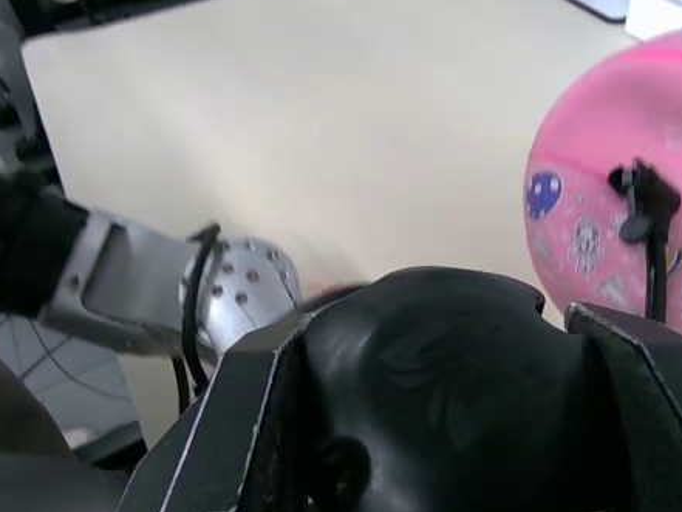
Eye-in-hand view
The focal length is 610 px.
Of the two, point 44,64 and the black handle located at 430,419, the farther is point 44,64.
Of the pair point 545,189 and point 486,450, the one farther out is point 545,189.
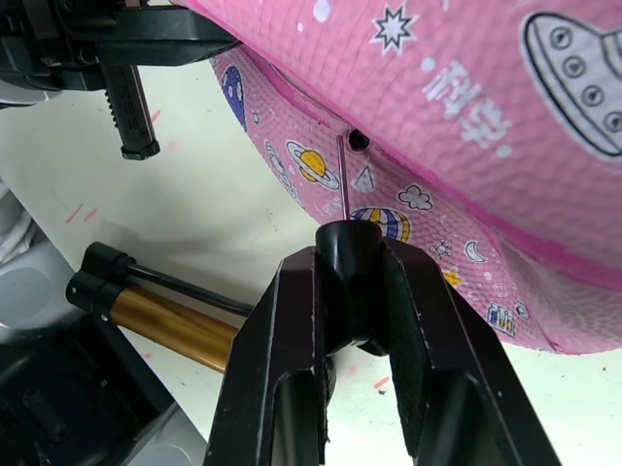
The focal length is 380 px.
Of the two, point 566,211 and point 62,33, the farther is point 62,33.
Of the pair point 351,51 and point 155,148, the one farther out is point 155,148.
